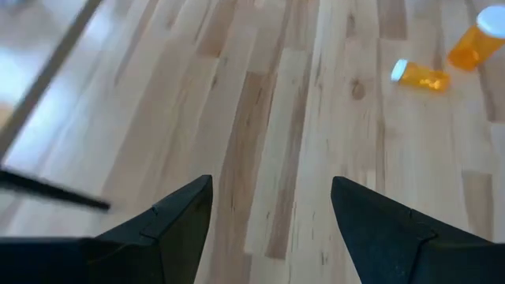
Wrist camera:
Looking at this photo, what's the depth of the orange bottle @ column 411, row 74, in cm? It's about 33.2 centimetres away.
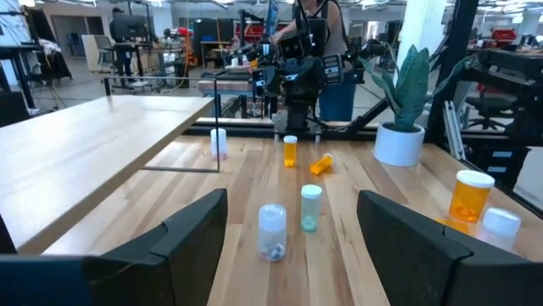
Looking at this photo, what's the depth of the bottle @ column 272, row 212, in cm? It's about 32.4 centimetres away.
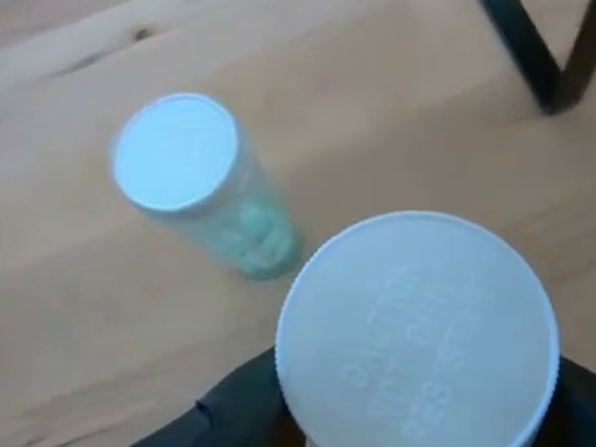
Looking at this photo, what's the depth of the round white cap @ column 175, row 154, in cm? It's about 10.9 centimetres away.
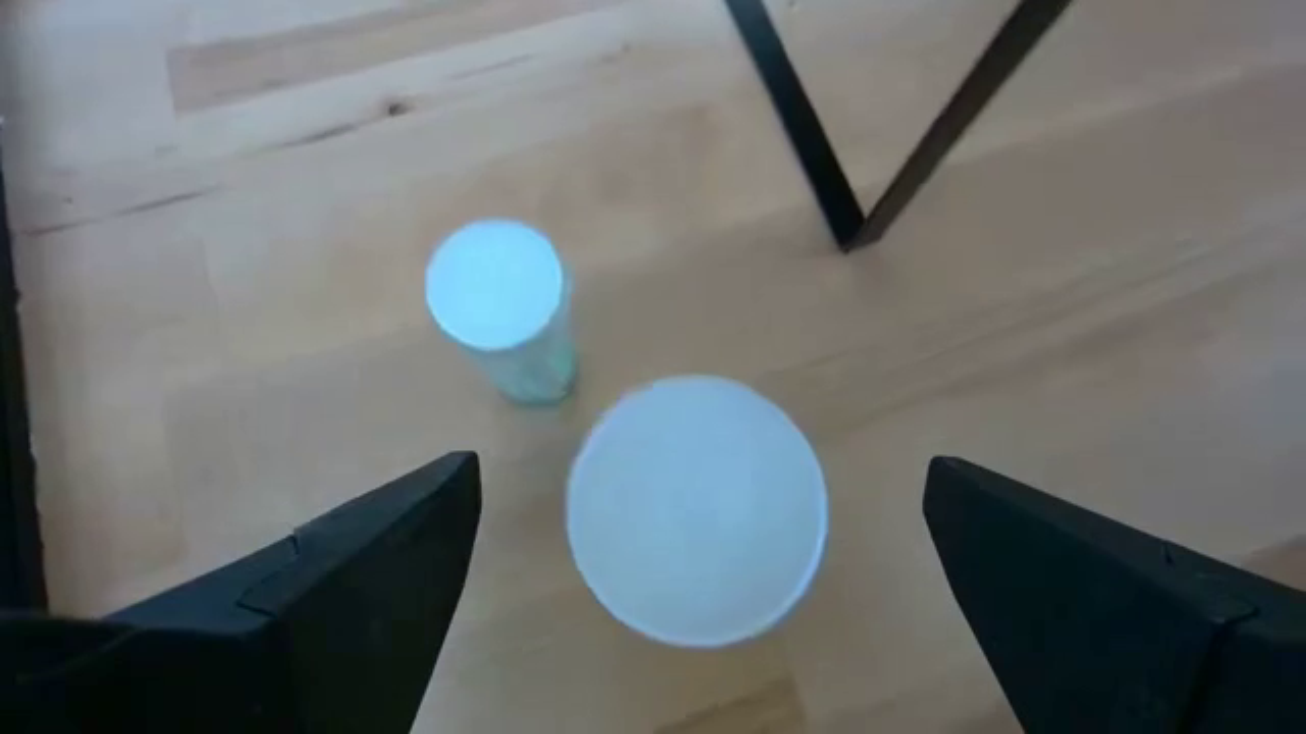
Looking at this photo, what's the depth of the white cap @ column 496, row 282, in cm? It's about 13.3 centimetres away.
